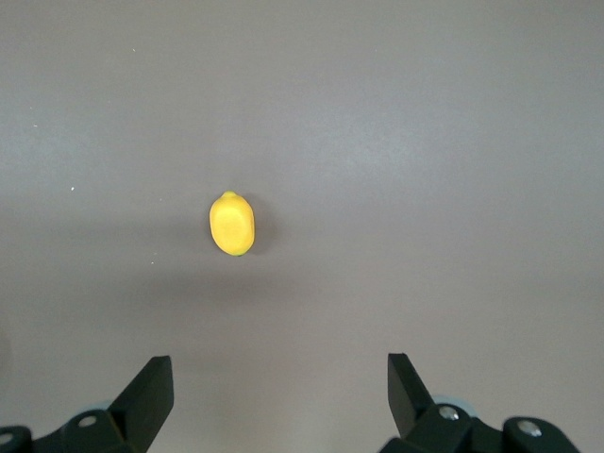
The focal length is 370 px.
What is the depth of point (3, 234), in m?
0.549
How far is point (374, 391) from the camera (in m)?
0.589
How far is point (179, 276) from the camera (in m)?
0.560
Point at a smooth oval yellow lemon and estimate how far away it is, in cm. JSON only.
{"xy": [231, 214], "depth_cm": 49.5}
